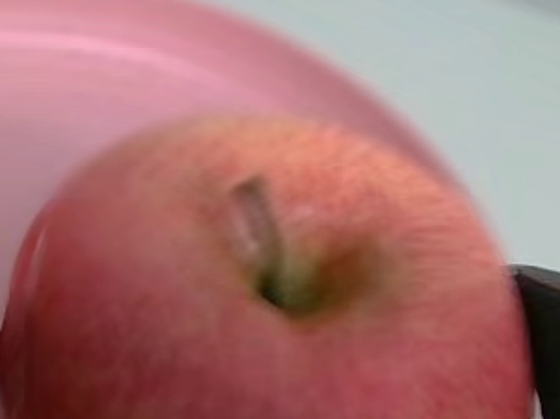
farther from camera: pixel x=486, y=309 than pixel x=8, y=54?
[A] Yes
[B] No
B

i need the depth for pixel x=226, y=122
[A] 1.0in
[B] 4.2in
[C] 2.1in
B

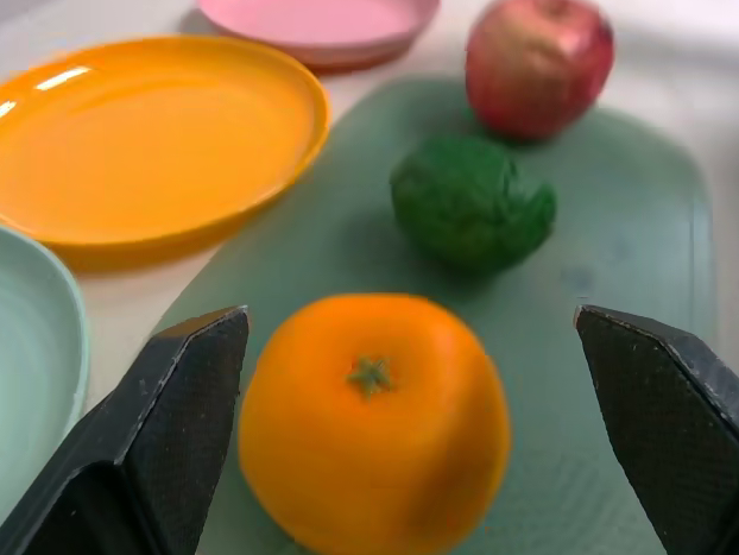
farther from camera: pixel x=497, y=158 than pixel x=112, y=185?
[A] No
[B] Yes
A

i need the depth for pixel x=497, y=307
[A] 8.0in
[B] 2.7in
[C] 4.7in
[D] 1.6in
A

